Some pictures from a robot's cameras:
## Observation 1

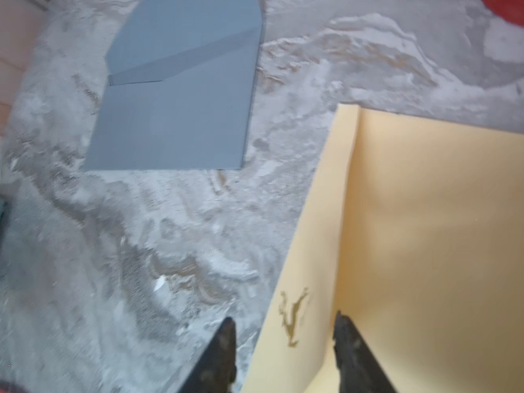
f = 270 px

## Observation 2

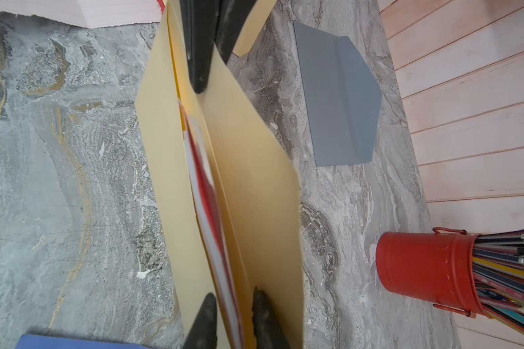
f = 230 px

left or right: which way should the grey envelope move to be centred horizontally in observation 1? right
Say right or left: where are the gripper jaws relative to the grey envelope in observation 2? left
